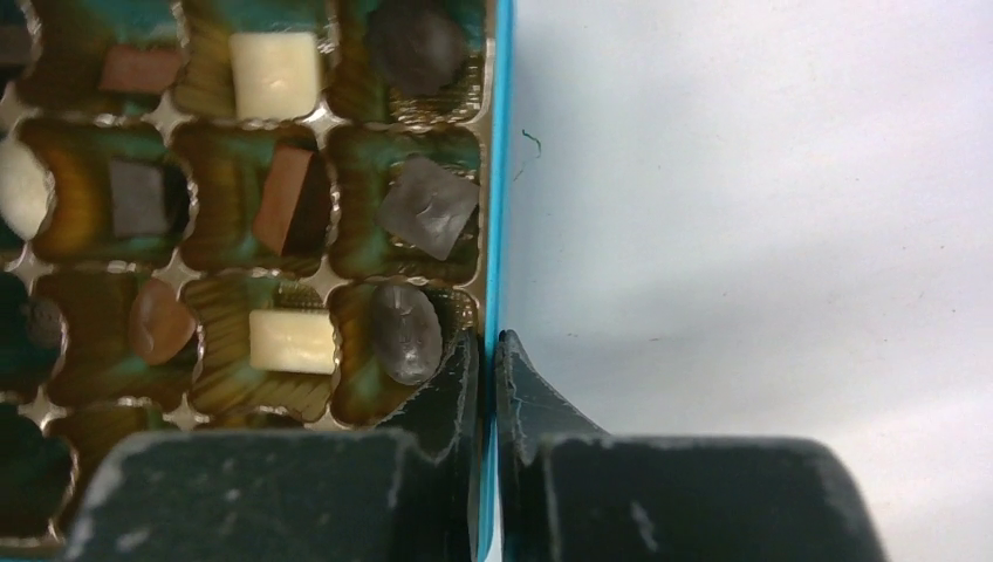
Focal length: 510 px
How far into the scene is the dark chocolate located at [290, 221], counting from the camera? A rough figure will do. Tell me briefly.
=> Depth: 6 inches.
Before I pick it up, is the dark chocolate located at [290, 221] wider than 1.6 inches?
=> no
